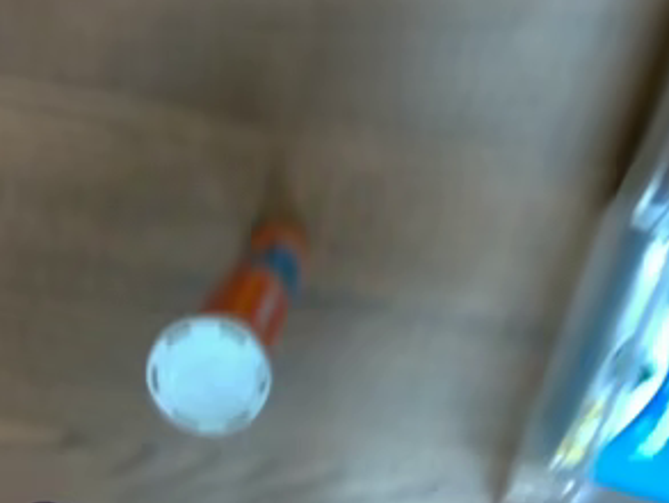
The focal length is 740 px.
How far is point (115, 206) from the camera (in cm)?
32.8
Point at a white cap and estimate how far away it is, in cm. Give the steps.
Location: (206, 373)
Edges: (147, 374), (270, 374)
Span in pixels = 270 - 147 = 123 px
Real span ≈ 3.4 cm
Depth = focal length × real span / span in pixels = 740 × 3.4 / 123 = 20.5 cm
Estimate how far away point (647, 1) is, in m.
0.30
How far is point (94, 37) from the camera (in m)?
0.31
